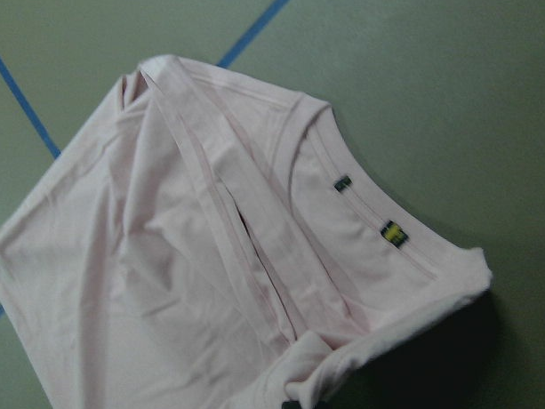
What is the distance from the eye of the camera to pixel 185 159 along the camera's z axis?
13.60 inches

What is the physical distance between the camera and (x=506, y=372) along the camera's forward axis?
10.15 inches

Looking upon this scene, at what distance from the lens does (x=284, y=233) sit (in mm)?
310

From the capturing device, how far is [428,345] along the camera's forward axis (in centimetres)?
27.4

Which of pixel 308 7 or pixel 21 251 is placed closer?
pixel 308 7

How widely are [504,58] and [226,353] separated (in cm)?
28.9

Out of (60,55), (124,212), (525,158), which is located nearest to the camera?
(525,158)

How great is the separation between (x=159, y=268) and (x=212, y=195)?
80 mm

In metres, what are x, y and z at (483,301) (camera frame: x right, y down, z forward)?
(0.135, 0.063, 0.265)

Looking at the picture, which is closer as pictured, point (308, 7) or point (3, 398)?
point (308, 7)

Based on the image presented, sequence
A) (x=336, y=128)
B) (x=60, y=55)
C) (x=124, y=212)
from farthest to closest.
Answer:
1. (x=60, y=55)
2. (x=124, y=212)
3. (x=336, y=128)

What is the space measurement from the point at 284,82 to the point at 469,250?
0.182 m

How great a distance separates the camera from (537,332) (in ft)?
0.831

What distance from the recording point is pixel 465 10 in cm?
27.8

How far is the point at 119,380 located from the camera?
363mm

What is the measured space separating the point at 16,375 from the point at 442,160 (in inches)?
17.46

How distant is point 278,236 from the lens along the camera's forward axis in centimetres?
31.1

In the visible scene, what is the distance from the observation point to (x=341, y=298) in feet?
0.962

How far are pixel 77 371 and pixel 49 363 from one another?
36 mm

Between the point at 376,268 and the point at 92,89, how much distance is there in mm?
310

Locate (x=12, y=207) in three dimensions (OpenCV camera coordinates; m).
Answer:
(-0.270, 0.003, 0.424)

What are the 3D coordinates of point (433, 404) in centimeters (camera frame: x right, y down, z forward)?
(10.6, 13.2, 27.1)
